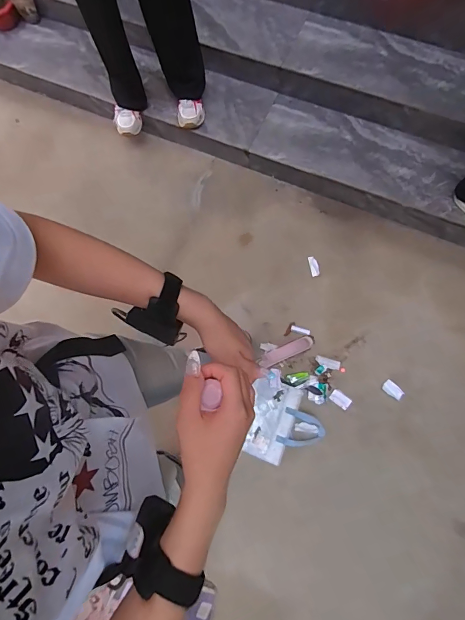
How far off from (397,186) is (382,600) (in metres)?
1.298

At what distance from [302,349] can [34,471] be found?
0.946 m

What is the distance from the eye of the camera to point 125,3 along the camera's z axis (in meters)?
1.496

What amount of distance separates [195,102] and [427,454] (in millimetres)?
1434

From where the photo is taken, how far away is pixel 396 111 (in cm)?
136.0

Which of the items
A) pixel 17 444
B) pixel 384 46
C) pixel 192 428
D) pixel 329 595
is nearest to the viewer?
pixel 17 444

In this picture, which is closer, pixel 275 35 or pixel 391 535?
pixel 391 535

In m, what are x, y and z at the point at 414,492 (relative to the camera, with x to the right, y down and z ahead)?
(0.548, 0.550, 1.145)

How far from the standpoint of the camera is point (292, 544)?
3.996ft

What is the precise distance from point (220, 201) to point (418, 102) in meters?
0.782

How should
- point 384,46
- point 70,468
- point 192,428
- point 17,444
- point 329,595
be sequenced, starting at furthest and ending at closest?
point 384,46 > point 329,595 > point 192,428 > point 70,468 > point 17,444

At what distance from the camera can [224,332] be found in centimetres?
48.0

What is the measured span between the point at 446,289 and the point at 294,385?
641 mm

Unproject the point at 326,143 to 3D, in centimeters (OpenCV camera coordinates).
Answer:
(35.3, -62.6, 142.7)

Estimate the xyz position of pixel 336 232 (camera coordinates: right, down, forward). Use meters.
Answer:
(0.391, -0.292, 1.424)

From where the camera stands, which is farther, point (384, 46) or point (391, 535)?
point (384, 46)

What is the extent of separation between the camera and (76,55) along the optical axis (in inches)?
62.89

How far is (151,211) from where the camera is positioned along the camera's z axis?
5.139ft

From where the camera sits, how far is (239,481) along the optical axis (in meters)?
1.284

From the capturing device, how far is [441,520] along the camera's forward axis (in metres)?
1.115

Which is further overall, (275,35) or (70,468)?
(275,35)

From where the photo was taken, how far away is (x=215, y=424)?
0.347 metres

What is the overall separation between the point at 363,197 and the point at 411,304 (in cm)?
42.1
